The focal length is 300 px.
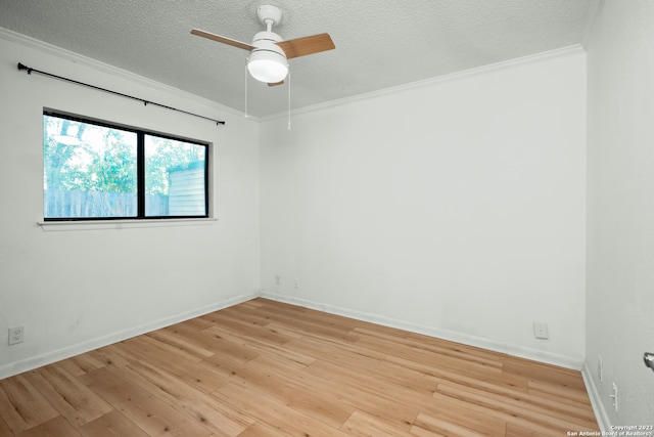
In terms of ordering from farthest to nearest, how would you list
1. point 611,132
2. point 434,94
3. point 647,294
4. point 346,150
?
point 346,150, point 434,94, point 611,132, point 647,294

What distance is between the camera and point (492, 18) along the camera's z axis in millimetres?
2055

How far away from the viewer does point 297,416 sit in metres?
1.86

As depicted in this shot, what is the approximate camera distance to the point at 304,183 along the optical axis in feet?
13.0

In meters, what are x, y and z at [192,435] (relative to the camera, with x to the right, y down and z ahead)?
(-0.76, 1.23, 1.69)

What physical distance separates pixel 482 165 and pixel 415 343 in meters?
1.79

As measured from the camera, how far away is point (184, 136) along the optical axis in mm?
3465

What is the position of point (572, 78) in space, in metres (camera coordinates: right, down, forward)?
(1.96, -1.12, 2.38)

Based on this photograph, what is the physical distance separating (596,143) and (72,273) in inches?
166

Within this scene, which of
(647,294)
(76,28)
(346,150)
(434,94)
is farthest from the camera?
(346,150)

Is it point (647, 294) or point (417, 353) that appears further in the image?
point (417, 353)

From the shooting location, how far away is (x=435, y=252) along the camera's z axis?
302 centimetres

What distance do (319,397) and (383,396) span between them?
1.45 ft

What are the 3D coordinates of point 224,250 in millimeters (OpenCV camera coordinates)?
(-1357, 418, 3955)

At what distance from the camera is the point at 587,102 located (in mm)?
2309

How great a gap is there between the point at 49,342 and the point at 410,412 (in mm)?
2889

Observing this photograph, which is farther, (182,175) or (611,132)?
(182,175)

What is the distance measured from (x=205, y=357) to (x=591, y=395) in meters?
2.87

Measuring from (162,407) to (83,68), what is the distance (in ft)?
9.42

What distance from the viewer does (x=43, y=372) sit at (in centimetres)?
232

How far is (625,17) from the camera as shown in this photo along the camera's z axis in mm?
1423

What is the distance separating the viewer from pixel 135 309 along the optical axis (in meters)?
3.04
